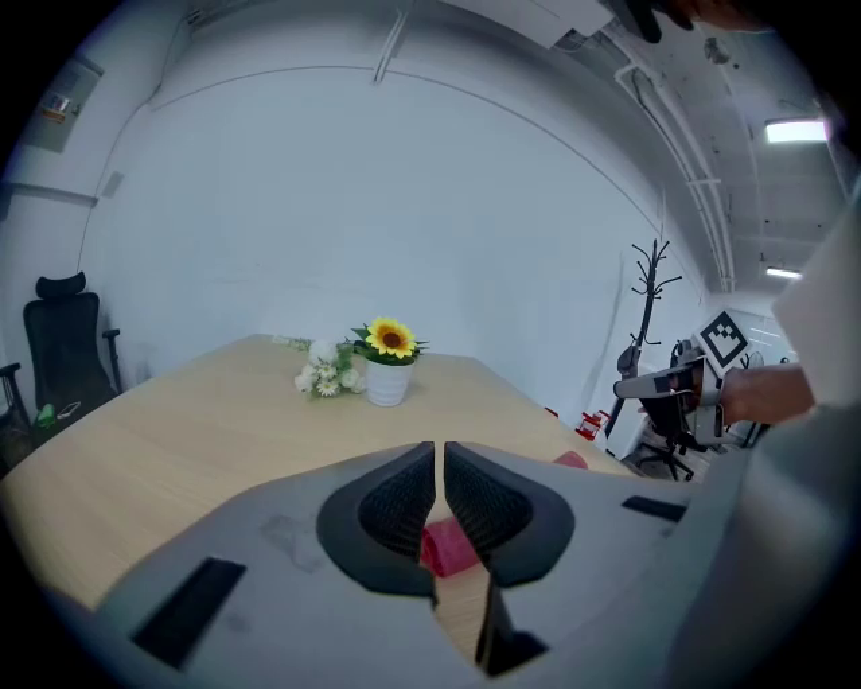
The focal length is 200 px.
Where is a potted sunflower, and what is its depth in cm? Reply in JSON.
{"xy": [386, 343], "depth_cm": 38.0}
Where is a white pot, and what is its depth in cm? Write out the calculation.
Position in the image: (386, 384)
Endpoints: (366, 383), (406, 385)
Size in the image = sqrt((406 - 366)**2 + (385 - 383)**2) = 40 px
Real size ~ 8.2 cm
Depth = focal length * real size / size in the image = 200 * 8.2 / 40 = 41.0 cm
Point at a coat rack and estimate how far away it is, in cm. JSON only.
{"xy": [623, 366], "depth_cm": 105.6}
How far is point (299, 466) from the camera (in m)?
0.212
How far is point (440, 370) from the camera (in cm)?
70.6
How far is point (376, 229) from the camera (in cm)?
74.6
